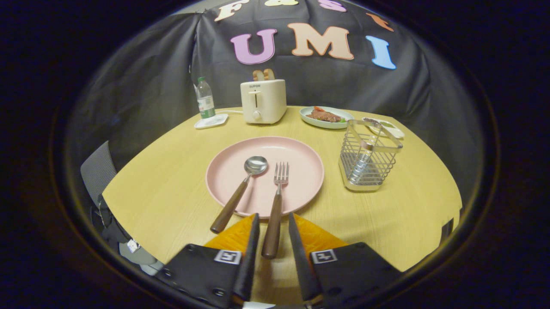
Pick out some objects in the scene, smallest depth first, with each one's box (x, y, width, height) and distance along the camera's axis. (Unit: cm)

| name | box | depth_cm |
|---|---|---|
| fork with brown handle | [262, 162, 27, 97] | 9.8 |
| pink plate | [206, 136, 118, 82] | 26.6 |
| spoon with brown handle | [210, 156, 58, 77] | 26.8 |
| cooked steak | [306, 109, 35, 13] | 40.8 |
| white toaster | [241, 79, 46, 45] | 41.0 |
| plastic bottle | [196, 77, 19, 41] | 43.7 |
| light green plate | [299, 106, 55, 23] | 52.7 |

